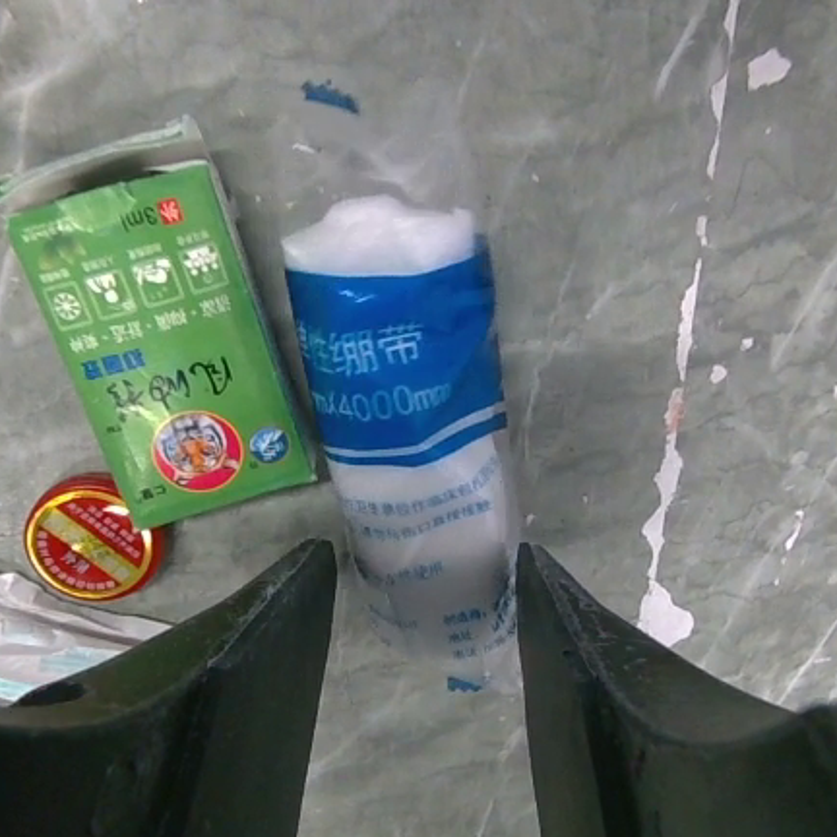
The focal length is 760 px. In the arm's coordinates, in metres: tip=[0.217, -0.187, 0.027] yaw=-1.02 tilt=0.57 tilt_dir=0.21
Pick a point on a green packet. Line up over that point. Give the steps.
Green packet: pixel (121, 233)
Spot straight below the gripper: (459, 565)
Offset right in the picture ≈ -0.054 m
Offset up in the picture ≈ 0.064 m
Picture right, in the arm's axes = (cos(yaw), sin(yaw)) = (cos(-1.02), sin(-1.02)) = (0.523, -0.852)
Picture up, in the arm's axes = (-sin(yaw), cos(yaw)) = (0.852, 0.523)
Move = offset right · picture right + offset up · picture up = -0.054 · (0.523, -0.852) + 0.064 · (0.852, 0.523) = (0.026, 0.079) m
Target = tip + move = (0.217, -0.187) + (0.026, 0.079) = (0.243, -0.108) m
Distance to move = √(0.026² + 0.079²) = 0.083 m
Lined up before the move (within 0.02 m)? 0.083 ≥ 0.02, so no
